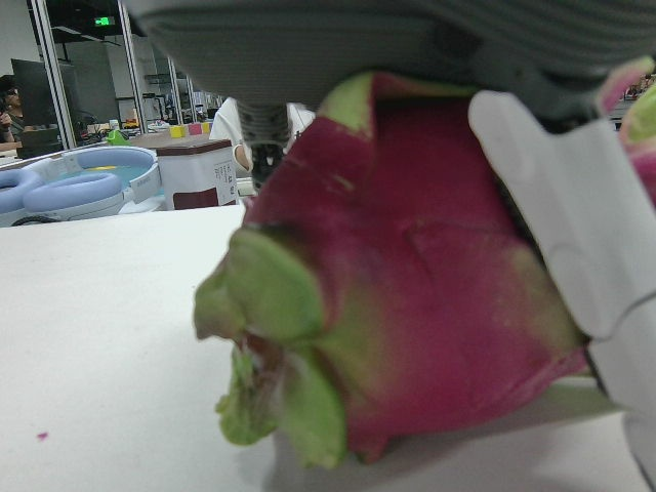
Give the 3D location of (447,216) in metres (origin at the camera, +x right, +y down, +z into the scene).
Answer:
(0.023, -0.005, 0.094)

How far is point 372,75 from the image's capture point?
0.275 feet

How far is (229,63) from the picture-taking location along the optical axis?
0.087m

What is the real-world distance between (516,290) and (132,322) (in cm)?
19.3

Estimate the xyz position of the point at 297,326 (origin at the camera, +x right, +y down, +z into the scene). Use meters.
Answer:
(-0.006, 0.016, 0.089)

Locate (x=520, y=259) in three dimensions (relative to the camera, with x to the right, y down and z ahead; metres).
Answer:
(0.038, 0.003, 0.095)

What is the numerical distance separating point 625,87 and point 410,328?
5.8 centimetres

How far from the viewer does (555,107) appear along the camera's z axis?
0.076m

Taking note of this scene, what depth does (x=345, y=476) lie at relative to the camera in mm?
128

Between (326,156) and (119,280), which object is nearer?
(326,156)

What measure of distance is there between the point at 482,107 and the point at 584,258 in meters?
0.030

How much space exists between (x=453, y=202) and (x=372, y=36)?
0.036m

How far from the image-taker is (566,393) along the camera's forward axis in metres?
0.153

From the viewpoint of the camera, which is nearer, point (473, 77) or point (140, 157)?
point (473, 77)

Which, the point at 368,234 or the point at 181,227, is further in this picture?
the point at 181,227

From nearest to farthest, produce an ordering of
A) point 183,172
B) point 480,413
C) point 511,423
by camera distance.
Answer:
point 480,413 → point 511,423 → point 183,172

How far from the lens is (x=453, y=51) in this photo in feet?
0.259

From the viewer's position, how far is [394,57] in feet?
0.267

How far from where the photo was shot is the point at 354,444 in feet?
0.360

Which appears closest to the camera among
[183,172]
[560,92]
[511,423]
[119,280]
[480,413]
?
[560,92]

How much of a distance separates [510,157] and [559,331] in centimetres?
3.9

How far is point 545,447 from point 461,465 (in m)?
0.025

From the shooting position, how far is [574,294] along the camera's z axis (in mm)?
78
